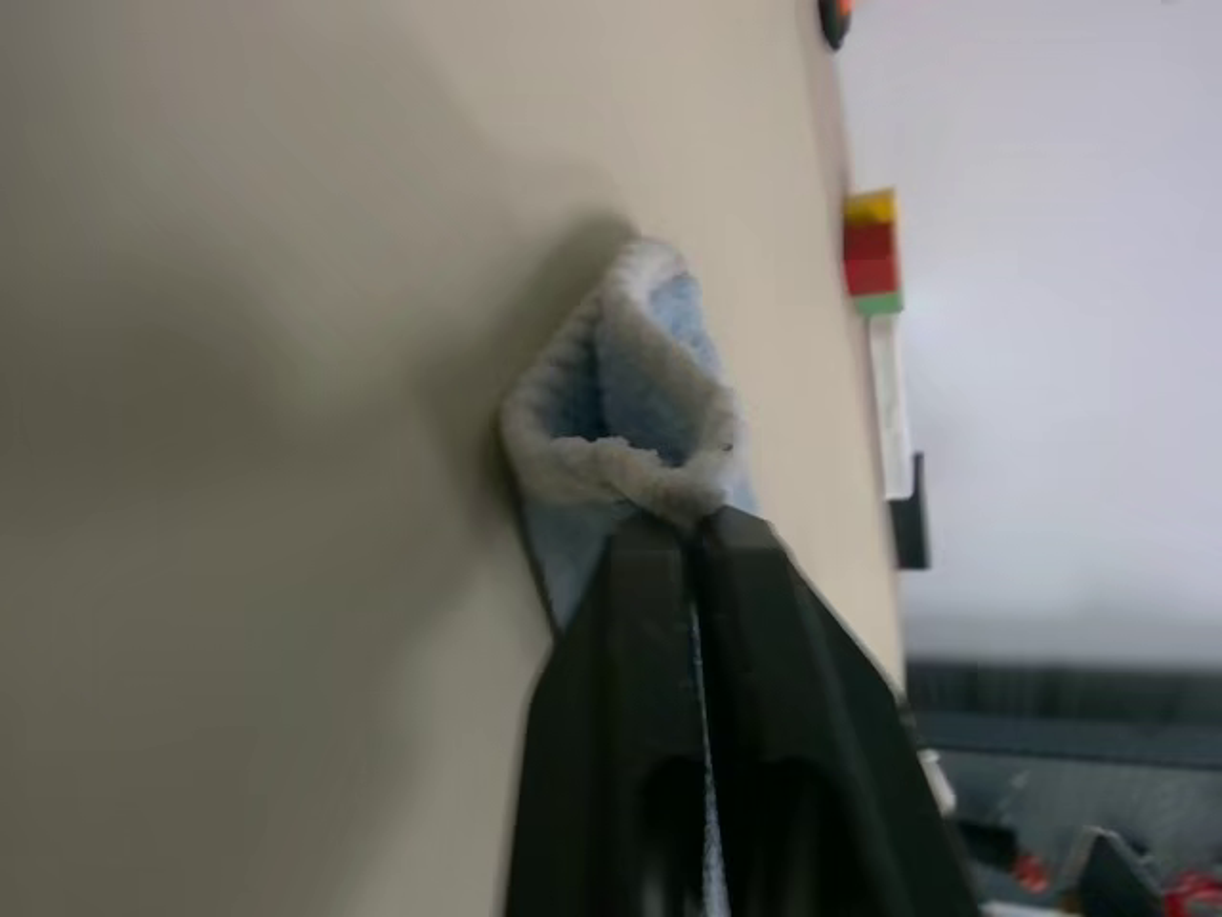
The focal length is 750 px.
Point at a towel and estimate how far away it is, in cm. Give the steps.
Position in the image: (621, 425)
Endpoints: (510, 461), (733, 392)
Span in the image = sqrt((733 - 510)**2 + (461 - 392)**2) = 233 px
True span ~ 3.1 cm
Depth = focal length * true span / span in the image = 750 * 3.1 / 233 = 10.0 cm
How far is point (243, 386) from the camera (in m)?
0.070
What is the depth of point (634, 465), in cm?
9.0
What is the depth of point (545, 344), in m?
0.115
